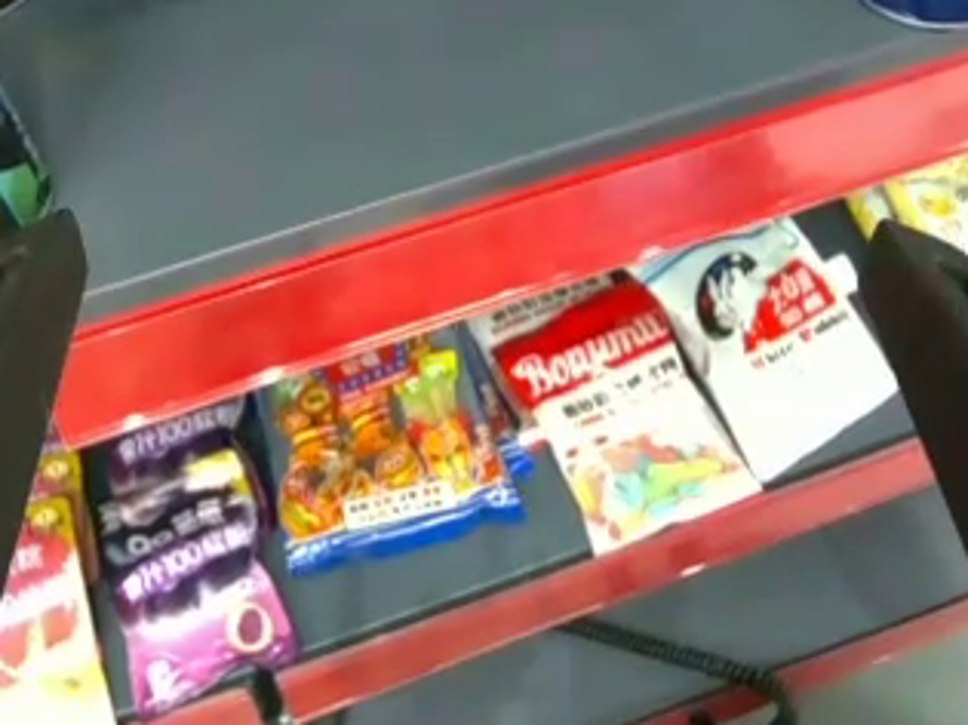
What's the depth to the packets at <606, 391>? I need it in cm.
71 cm.

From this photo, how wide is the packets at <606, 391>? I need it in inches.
4 in.

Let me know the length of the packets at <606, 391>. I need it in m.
0.17 m.

